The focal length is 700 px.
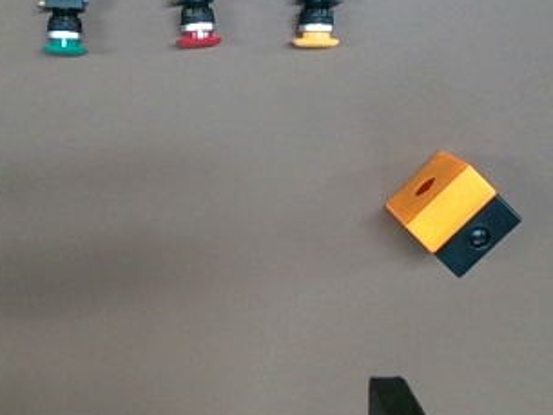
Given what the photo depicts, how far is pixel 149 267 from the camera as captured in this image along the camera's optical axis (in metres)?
0.651

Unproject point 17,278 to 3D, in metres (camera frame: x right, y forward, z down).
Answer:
(-0.242, 0.642, 0.066)

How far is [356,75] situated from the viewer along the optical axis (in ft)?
2.048

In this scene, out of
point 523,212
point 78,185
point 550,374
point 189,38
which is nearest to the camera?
point 189,38

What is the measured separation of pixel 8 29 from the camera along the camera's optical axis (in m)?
0.586

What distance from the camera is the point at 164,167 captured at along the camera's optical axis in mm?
630

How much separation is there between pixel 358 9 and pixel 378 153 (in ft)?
0.424

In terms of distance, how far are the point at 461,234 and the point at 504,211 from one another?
0.130 feet

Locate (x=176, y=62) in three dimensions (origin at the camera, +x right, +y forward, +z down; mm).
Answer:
(-88, 607, -128)

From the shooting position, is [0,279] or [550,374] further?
[550,374]

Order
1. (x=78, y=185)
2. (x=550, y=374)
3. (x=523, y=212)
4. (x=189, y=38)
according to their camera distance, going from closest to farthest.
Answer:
(x=189, y=38) → (x=78, y=185) → (x=523, y=212) → (x=550, y=374)

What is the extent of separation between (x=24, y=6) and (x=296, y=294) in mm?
360

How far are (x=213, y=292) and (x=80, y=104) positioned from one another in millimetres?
213

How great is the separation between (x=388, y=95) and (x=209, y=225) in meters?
0.200

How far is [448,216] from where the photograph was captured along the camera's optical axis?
583 millimetres

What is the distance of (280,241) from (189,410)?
0.618ft

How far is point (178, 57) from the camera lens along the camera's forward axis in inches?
23.86

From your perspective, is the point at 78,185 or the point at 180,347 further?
the point at 180,347

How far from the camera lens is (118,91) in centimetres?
60.9

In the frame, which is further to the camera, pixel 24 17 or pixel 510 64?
pixel 510 64

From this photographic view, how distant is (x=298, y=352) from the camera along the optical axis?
68.6cm

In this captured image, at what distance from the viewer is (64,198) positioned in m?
0.628

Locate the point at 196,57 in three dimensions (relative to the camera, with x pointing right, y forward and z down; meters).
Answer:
(-0.071, 0.607, -0.133)
